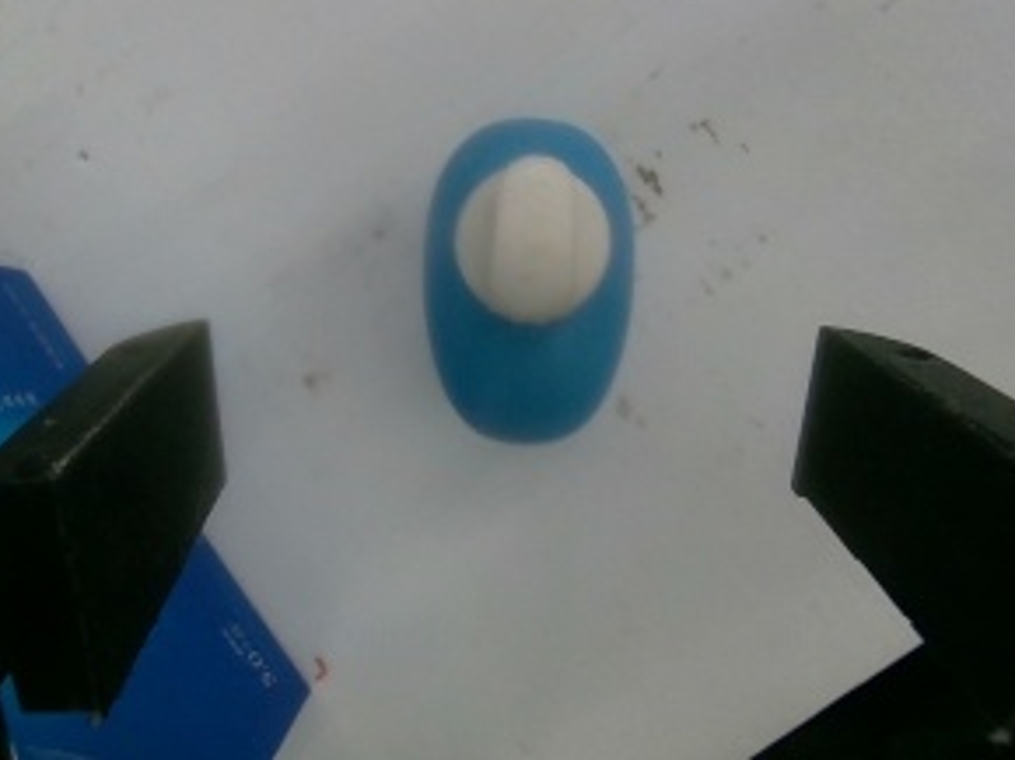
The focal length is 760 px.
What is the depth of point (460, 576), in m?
0.349
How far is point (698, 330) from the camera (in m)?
0.339
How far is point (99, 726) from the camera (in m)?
0.233
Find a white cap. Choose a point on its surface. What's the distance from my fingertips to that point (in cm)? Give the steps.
Where the fingertips would meet: at (503, 383), depth ~ 11.2 cm
White cap: at (533, 225), depth ~ 15.4 cm
Ahead = object depth - fingertip depth = 15.4 - 11.2 = 4.2 cm
Right of the fingertips ~ 1.0 cm
Down from the fingertips ~ -2.9 cm
Straight-line distance = sqrt(ahead**2 + right**2 + down**2) = sqrt(4.2**2 + 1.0**2 + (-2.9)**2) = 5.2 cm
